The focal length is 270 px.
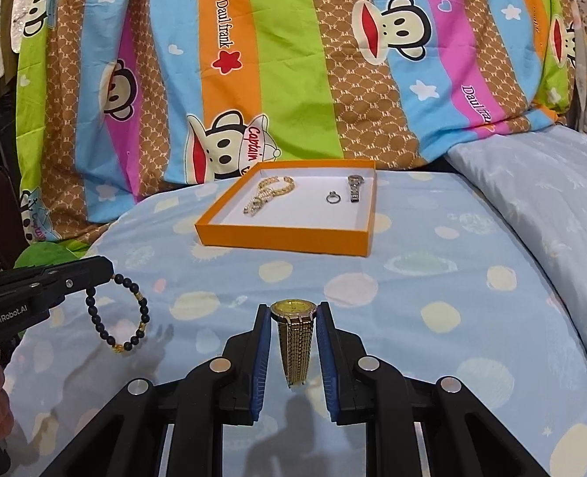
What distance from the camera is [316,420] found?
14.8cm

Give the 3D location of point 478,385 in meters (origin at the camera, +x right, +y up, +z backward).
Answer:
(0.131, -0.102, -0.137)

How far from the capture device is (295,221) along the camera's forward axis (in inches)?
13.85

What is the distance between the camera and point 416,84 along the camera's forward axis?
47.7 centimetres

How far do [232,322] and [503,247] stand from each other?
0.30 m

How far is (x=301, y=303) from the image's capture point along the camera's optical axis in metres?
0.13

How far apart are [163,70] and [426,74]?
0.61m

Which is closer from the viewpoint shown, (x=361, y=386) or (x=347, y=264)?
(x=361, y=386)

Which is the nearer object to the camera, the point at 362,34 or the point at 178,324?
the point at 178,324

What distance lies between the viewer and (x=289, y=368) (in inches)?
5.16

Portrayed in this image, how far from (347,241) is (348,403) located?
21.3 cm

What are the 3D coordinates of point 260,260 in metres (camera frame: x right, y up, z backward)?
(-0.036, -0.023, -0.294)

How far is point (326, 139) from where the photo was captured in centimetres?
51.2

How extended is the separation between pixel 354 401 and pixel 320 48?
63.2 cm

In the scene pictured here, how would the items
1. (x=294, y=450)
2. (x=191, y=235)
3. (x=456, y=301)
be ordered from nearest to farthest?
(x=294, y=450), (x=456, y=301), (x=191, y=235)

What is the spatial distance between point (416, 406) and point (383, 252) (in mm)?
223

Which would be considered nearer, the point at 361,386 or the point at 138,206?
the point at 361,386

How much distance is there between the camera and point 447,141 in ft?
1.39

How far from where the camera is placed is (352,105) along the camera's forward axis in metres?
0.49

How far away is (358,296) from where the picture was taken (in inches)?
9.10

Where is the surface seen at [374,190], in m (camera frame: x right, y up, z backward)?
(0.113, 0.067, -0.361)

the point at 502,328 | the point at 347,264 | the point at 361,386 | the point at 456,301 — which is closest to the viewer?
the point at 361,386

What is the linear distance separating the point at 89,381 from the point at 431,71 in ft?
2.57
